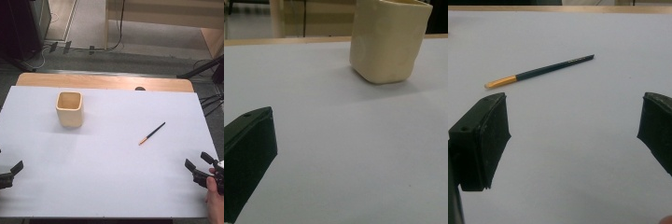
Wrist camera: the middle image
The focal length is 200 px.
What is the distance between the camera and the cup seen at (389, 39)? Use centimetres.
24.9 cm.
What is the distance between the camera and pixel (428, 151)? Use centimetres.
19.5 cm.
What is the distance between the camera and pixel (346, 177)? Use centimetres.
16.6 cm.
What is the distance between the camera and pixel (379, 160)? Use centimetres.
18.1 cm.
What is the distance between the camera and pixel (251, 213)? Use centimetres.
13.9 cm.
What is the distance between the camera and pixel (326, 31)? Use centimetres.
161.6 cm.
